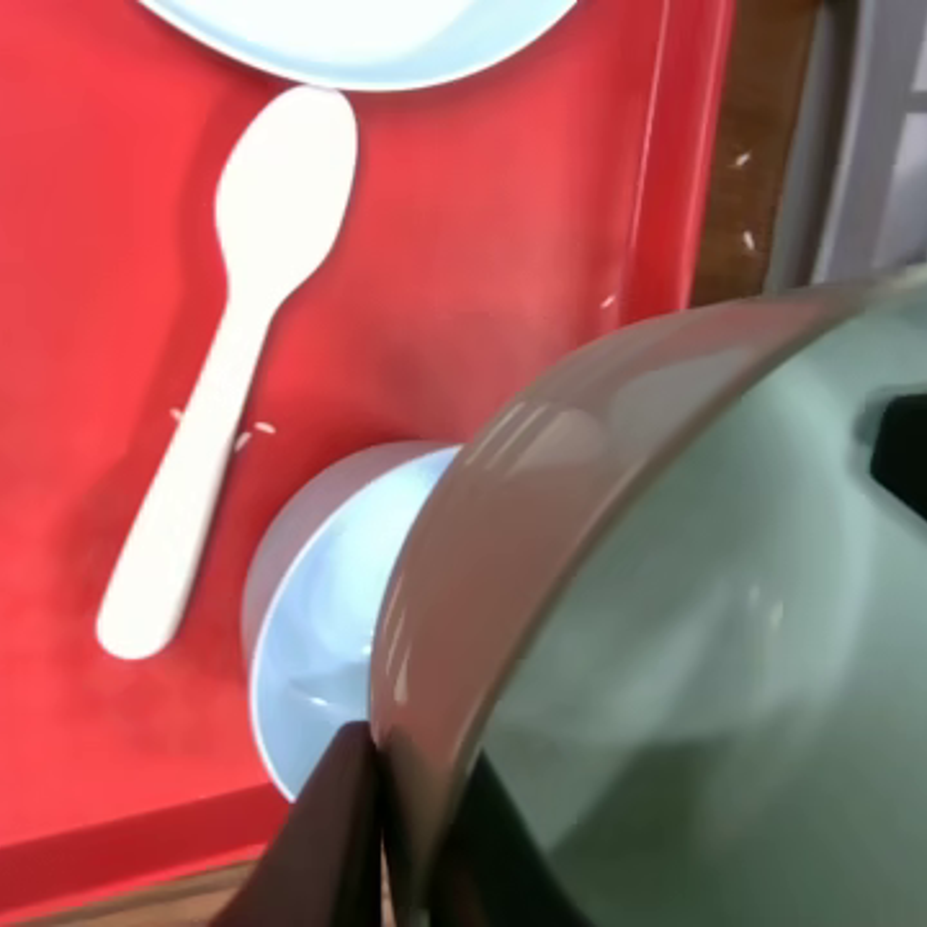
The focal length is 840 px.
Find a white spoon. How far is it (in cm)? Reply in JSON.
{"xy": [289, 171], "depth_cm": 20.9}
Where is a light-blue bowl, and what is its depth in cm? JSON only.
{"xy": [318, 580], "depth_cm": 25.1}
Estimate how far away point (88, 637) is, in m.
0.229
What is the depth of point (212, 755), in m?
0.258
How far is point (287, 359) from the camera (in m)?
0.234
